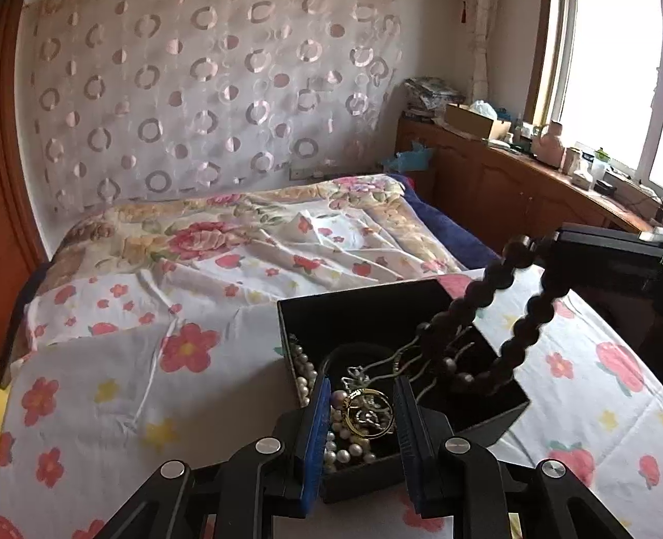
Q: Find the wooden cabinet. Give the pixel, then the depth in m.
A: (509, 186), 1.33 meters
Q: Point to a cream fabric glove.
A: Not visible.
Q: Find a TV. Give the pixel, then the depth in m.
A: Can't see any TV.
